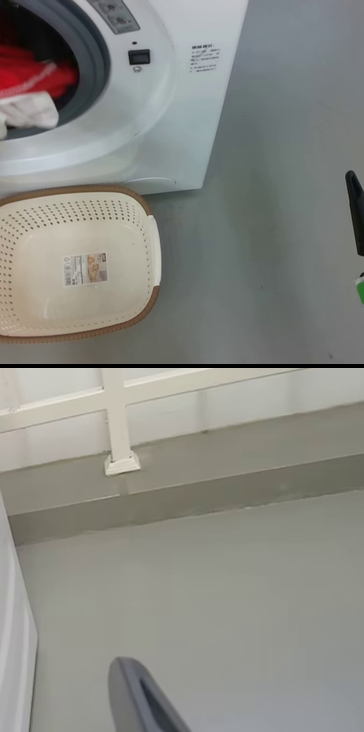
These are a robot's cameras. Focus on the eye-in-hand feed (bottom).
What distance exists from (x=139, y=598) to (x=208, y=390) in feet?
1.964

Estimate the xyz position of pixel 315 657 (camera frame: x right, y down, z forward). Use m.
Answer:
(0.173, 0.147, 0.771)

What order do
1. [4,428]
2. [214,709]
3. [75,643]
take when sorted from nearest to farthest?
[214,709] → [75,643] → [4,428]

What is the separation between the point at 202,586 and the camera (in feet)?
3.066

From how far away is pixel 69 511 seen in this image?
108.2cm

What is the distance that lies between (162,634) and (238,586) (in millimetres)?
169

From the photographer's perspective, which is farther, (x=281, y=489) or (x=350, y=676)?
(x=281, y=489)

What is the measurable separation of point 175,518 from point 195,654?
1.389ft

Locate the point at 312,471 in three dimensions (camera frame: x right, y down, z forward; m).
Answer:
(0.232, -0.145, 1.151)

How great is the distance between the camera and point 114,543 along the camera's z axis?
3.561 feet

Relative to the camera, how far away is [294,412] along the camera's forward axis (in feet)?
4.513

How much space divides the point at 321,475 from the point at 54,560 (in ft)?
1.758

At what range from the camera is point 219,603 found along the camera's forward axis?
890 mm

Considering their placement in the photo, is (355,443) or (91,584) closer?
(91,584)

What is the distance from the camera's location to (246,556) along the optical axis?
1.008m

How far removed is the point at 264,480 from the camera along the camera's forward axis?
44.86 inches

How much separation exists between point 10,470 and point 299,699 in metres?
0.868

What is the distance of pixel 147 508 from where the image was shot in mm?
1117

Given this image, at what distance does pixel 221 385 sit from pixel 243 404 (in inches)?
2.68

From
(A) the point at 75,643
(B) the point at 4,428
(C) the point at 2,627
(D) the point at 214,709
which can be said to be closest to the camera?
(C) the point at 2,627

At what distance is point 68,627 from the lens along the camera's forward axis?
843mm

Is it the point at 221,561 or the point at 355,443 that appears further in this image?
the point at 355,443

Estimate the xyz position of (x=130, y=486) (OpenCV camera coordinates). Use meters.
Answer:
(-0.110, -0.134, 1.126)
